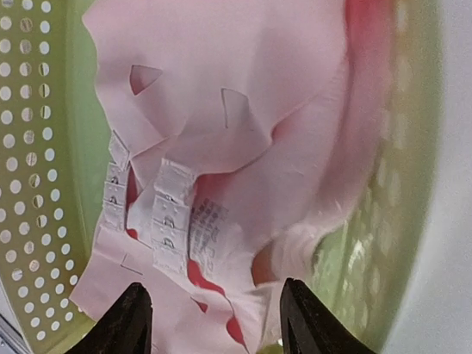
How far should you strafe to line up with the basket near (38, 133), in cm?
11.9 cm left.
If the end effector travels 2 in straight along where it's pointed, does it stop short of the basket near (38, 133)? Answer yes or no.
Yes.
